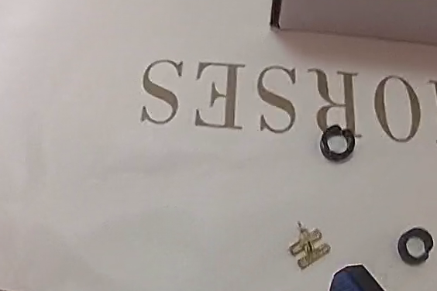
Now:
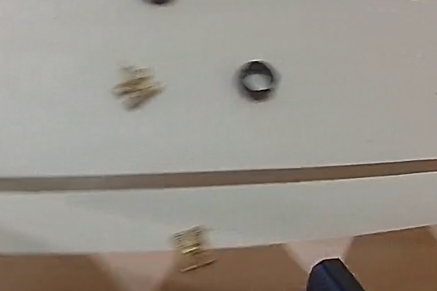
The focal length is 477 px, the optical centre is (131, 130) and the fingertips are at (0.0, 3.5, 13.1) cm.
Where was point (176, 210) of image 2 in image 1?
out of view
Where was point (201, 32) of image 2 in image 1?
[372, 193]
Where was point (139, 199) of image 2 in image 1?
out of view
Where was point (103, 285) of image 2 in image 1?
out of view
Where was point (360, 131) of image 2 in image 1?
out of view
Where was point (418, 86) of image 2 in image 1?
out of view
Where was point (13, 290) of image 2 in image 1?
out of view
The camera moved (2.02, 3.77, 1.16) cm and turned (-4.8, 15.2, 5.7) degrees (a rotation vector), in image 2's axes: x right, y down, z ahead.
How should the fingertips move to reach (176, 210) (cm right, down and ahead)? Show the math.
Match in image 1: out of view, so can't triangulate
Estimated depth ≈ 14.9 cm
Right of the camera = (x − centre x) × depth / focal length = (176 − 131) × 14.9 / 477 = 1.4 cm
Down from the camera = (y − centre y) × depth / focal length = (210 − 130) × 14.9 / 477 = 2.5 cm
Offset = (right, down, depth) − fingertips = (1.4, 2.5, 14.9) − (0.0, 3.5, 13.1) = (1.4, -1.0, 1.8) cm
Between the fingers? no
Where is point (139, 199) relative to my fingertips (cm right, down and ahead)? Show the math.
Match in image 1: out of view, so can't triangulate
Estimated depth ≈ 14.9 cm
Right of the camera = (x − centre x) × depth / focal length = (139 − 131) × 14.9 / 477 = 0.2 cm
Down from the camera = (y − centre y) × depth / focal length = (199 − 130) × 14.9 / 477 = 2.2 cm
Offset = (right, down, depth) − fingertips = (0.2, 2.2, 14.9) − (0.0, 3.5, 13.1) = (0.2, -1.3, 1.8) cm
Between the fingers? no
